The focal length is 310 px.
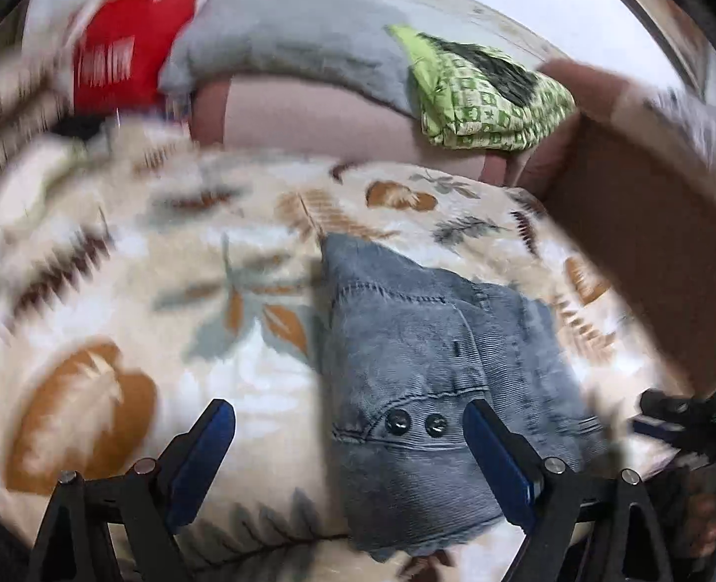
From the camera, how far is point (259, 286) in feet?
0.855

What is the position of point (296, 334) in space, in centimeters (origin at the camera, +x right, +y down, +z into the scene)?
(-4.8, 3.3, 23.1)

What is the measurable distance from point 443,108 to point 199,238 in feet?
1.779

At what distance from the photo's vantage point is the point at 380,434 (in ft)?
0.475

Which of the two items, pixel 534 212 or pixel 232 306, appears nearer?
pixel 232 306

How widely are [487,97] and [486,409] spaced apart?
68.0 centimetres

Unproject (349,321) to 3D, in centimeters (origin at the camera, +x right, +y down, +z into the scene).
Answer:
(-0.6, 2.0, 19.3)

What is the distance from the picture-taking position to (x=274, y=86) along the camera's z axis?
20.93 inches

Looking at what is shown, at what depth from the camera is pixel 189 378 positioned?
6.95 inches

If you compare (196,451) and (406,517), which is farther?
(406,517)

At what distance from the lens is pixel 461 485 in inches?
5.18

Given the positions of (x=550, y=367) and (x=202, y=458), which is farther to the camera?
(x=550, y=367)

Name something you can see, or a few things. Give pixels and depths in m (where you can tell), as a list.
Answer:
- grey pillow (293, 42)
- green patterned cloth (482, 101): 0.527 m
- leaf-patterned blanket (149, 286): 0.228 m
- grey-blue corduroy pants (428, 385): 0.168 m
- pink cushion (328, 121): 0.584 m
- red bag (124, 61)

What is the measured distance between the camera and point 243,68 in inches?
19.36

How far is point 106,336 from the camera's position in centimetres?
17.8

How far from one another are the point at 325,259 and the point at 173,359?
146 mm

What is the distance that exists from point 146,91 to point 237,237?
52.6cm

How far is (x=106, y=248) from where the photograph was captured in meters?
0.248
